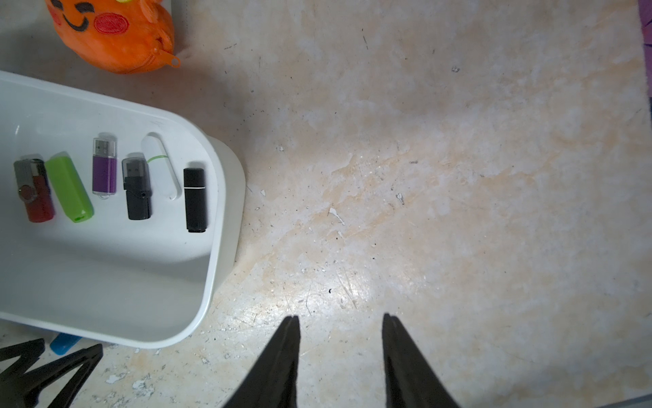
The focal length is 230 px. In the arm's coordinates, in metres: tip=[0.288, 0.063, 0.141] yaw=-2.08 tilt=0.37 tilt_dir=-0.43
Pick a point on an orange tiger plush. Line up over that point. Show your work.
Orange tiger plush: pixel (113, 32)
Where the gripper would land: (335, 242)
Error right in the image ≈ -0.162 m
Error up in the image ≈ 0.156 m
Image right, in the arm's axes = (cos(yaw), sin(yaw)) = (cos(-2.08), sin(-2.08)) = (-0.487, -0.873)
Image up, in the arm's axes = (-sin(yaw), cos(yaw)) = (0.873, -0.487)
Move = error right × image right + error up × image up = -0.162 × (-0.487, -0.873) + 0.156 × (0.873, -0.487) = (0.215, 0.065) m
Target = tip + move = (0.288, 0.063) + (0.215, 0.065) = (0.503, 0.128) m
Length of the move = √(0.215² + 0.065²) = 0.225 m
Lined up already (within 0.02 m)? 0.225 ≥ 0.02, so no
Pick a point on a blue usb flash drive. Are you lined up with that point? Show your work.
Blue usb flash drive: pixel (65, 342)
Where the gripper would land: (335, 242)
Error right in the image ≈ -0.268 m
Error up in the image ≈ -0.094 m
Image right, in the arm's axes = (cos(yaw), sin(yaw)) = (cos(-2.08), sin(-2.08)) = (-0.487, -0.873)
Image up, in the arm's axes = (-sin(yaw), cos(yaw)) = (0.873, -0.487)
Move = error right × image right + error up × image up = -0.268 × (-0.487, -0.873) + (-0.094) × (0.873, -0.487) = (0.048, 0.280) m
Target = tip + move = (0.288, 0.063) + (0.048, 0.280) = (0.336, 0.343) m
Length of the move = √(0.048² + 0.280²) = 0.284 m
Lined up (within 0.02 m)? 0.284 ≥ 0.02, so no
